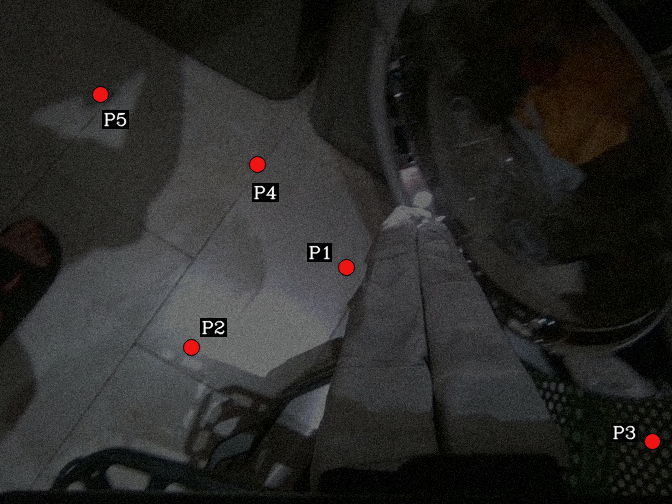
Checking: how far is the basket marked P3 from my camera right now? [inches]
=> 31.9
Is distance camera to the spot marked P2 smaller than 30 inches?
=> No
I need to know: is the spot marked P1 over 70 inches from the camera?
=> No
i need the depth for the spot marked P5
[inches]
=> 46.6
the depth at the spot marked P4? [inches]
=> 46.3
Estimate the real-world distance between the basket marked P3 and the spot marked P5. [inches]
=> 56.6
